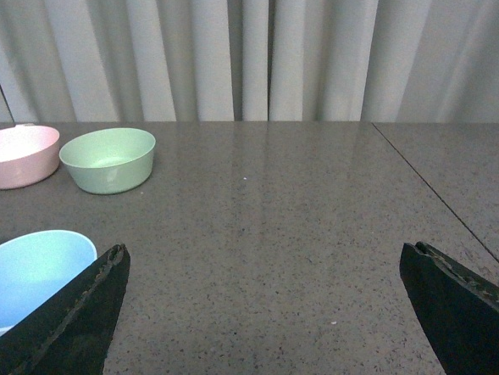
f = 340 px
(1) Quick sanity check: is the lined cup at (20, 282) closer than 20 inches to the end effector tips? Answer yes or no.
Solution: Yes
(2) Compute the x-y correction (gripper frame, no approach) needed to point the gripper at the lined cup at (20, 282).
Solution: Left: 5.9 inches; down: 4.3 inches
